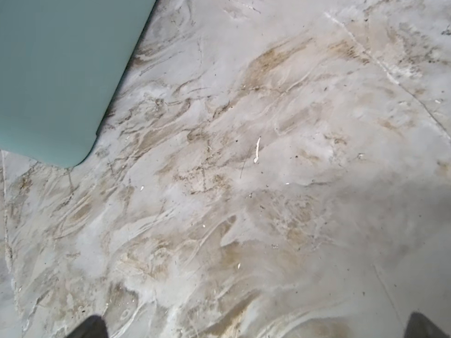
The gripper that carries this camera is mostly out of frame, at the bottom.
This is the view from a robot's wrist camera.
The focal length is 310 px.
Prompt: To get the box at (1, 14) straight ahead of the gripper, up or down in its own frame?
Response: up

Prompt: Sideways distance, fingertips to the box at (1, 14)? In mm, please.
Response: left: 191 millimeters

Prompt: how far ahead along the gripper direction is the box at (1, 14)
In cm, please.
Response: 18.5 centimeters

